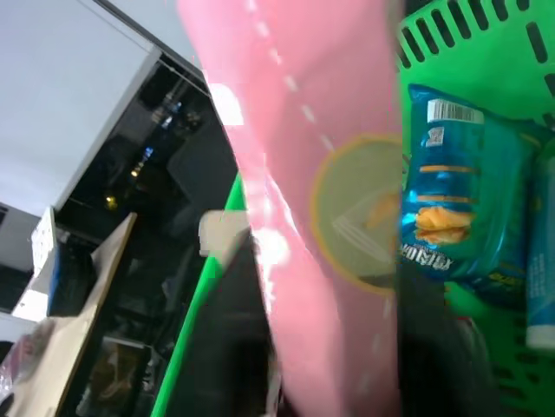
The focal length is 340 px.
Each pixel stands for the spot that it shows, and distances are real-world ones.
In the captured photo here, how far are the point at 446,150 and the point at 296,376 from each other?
190mm

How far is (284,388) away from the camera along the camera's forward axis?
61mm

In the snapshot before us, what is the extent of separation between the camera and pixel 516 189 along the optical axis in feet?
0.604

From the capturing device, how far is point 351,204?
52 millimetres

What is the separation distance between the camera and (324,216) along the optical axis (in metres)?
0.052

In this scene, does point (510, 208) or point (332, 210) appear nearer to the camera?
point (332, 210)

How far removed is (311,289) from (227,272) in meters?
0.022

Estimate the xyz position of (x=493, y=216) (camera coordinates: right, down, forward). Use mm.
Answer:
(117, 4, 183)

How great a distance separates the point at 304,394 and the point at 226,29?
0.197ft

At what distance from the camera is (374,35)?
0.049m

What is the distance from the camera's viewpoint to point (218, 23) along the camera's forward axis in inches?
1.92

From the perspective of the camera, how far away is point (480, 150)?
0.197 m

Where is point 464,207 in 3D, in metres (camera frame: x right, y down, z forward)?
(0.104, -0.002, 0.189)

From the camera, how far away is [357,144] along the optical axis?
0.051 meters

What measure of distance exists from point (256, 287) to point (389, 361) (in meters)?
0.027

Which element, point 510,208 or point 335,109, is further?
point 510,208

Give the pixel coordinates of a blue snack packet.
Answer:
(451, 209)
